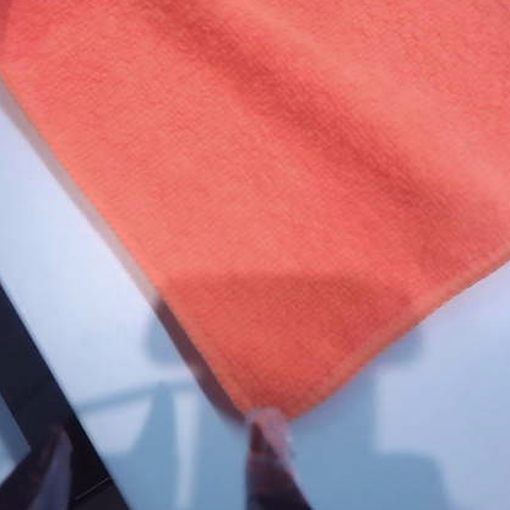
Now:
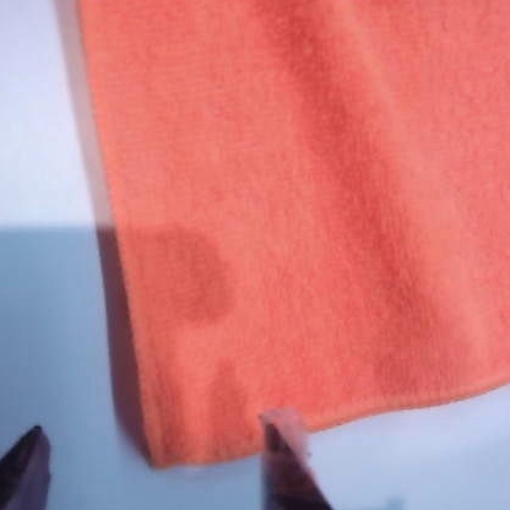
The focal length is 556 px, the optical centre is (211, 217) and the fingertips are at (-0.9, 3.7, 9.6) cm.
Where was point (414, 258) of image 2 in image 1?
[396, 153]
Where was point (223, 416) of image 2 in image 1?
[296, 365]
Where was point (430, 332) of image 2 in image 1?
[449, 209]
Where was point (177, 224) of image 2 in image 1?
[183, 232]
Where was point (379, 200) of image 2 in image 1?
[338, 123]
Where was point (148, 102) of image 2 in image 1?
[113, 151]
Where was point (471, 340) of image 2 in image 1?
[494, 197]
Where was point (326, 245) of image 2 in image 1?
[317, 184]
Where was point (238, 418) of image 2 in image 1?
[311, 361]
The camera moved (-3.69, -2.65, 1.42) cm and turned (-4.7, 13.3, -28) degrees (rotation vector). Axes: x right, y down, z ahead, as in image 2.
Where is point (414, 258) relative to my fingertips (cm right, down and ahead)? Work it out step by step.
Same point in image 1: (396, 153)
Lens distortion: small
Corrected for the turn = (396, 153) rotated by (4.7, -13.3, 28) degrees = (285, 173)
Shift in x = 285 - 414 = -129 px
Pixels from centre = 285 - 211 = 74 px
Depth = (focal length * move right - pixels from centre * move ahead) / shift = (556 * (-3.69) - 74 * 1.42) / (-129) = (-2051.64 - 105.08) / (-129) = -2156.72 / (-129) = 16.7 cm
Right of the camera = (x - centre x) * depth / focal length = (414 - 211) * 16.7 / 556 = 6.1 cm
Down from the camera = (y - centre y) * depth / focal length = (258 - 217) * 16.7 / 556 = 1.2 cm
From the fingertips = (right, down, depth) - fingertips = (6.1, 1.2, 16.7) - (-0.9, 3.7, 9.6) = (7.0, -2.5, 7.1) cm
Would the fingertips close on that exact spot? no
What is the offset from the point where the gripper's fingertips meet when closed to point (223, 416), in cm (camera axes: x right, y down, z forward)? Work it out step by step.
Same point in image 1: (296, 365)
Lens distortion: small
Corrected for the turn = (296, 365) rotated by (4.7, -13.3, 28) degrees = (103, 311)
Shift in x = 103 - 223 = -120 px
Pixels from centre = 103 - 211 = -108 px
Depth = (focal length * move right - pixels from centre * move ahead) / shift = (556 * (-3.69) - (-108) * 1.42) / (-120) = (-2051.64 - (-153.36)) / (-120) = -1898.28 / (-120) = 15.8 cm
Right of the camera = (x - centre x) * depth / focal length = (223 - 211) * 15.8 / 556 = 0.3 cm
Down from the camera = (y - centre y) * depth / focal length = (416 - 217) * 15.8 / 556 = 5.7 cm
From the fingertips = (right, down, depth) - fingertips = (0.3, 5.7, 15.8) - (-0.9, 3.7, 9.6) = (1.2, 2.0, 6.2) cm
Would the fingertips close on that exact spot? no
